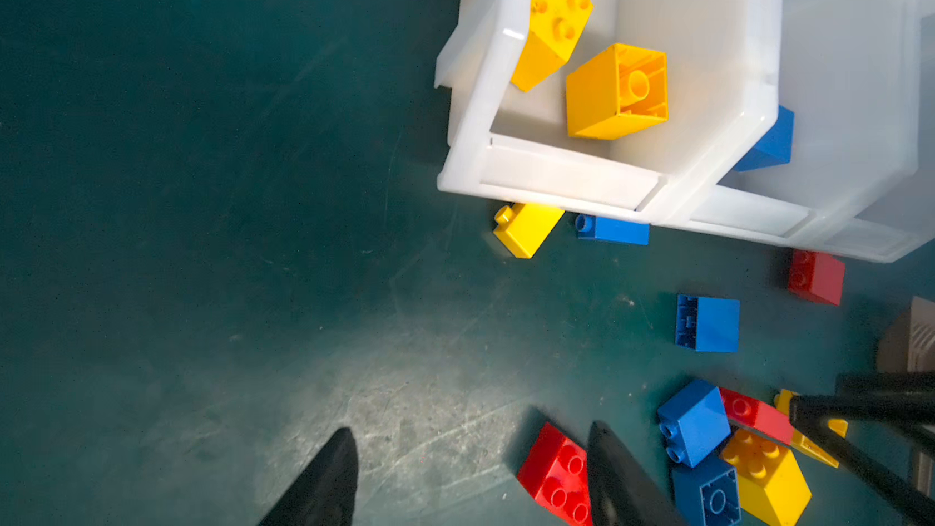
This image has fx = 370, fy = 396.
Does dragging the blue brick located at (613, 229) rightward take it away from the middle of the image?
yes

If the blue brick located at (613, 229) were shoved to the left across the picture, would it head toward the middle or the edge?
the middle

